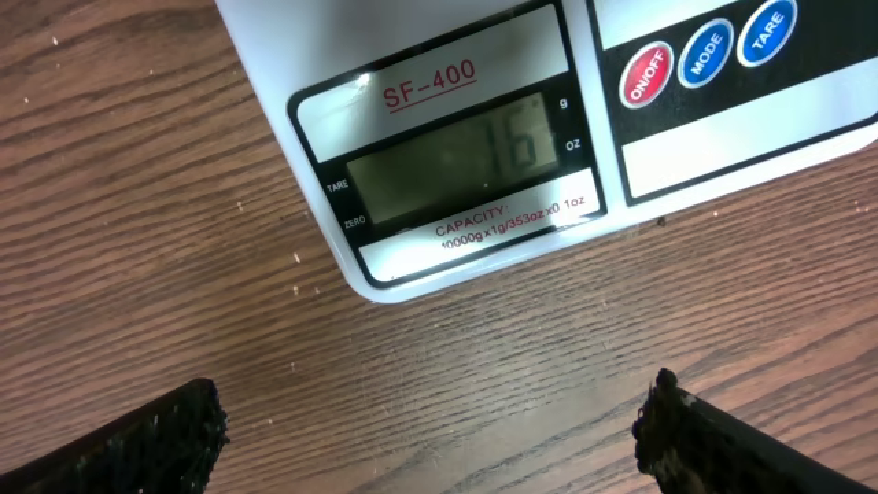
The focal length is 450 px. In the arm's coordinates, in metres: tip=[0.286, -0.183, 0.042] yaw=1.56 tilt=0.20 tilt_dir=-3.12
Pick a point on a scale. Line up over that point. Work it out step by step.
Scale: at (453, 151)
Spot straight below the gripper: (439, 313)
Offset right in the picture ≈ 0.002 m
Offset up in the picture ≈ 0.052 m
Picture right, in the arm's axes = (cos(yaw), sin(yaw)) = (cos(1.56), sin(1.56)) = (0.011, 1.000)
Picture up, in the arm's axes = (-sin(yaw), cos(yaw)) = (-1.000, 0.011)
Move = offset right · picture right + offset up · picture up = 0.002 · (0.011, 1.000) + 0.052 · (-1.000, 0.011) = (-0.052, 0.003) m
Target = tip + move = (0.286, -0.183) + (-0.052, 0.003) = (0.234, -0.180) m
Length of the move = √((-0.052)² + 0.003²) = 0.052 m
Lined up already (within 0.02 m)? 0.052 ≥ 0.02, so no
